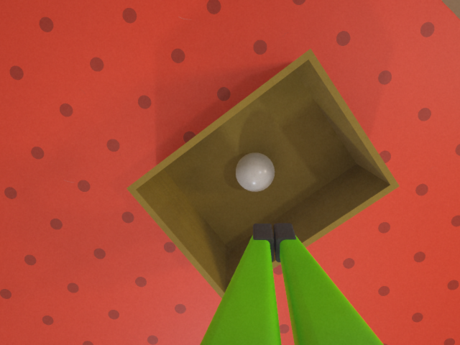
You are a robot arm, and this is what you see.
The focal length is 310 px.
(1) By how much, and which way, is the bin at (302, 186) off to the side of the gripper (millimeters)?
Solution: right 45
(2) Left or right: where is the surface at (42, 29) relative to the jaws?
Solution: left
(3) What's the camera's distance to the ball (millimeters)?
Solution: 299
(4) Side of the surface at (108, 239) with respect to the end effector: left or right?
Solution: left
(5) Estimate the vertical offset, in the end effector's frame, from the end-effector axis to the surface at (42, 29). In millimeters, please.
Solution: up 133
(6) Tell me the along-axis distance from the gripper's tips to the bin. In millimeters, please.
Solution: 177
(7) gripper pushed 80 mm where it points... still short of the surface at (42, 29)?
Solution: yep
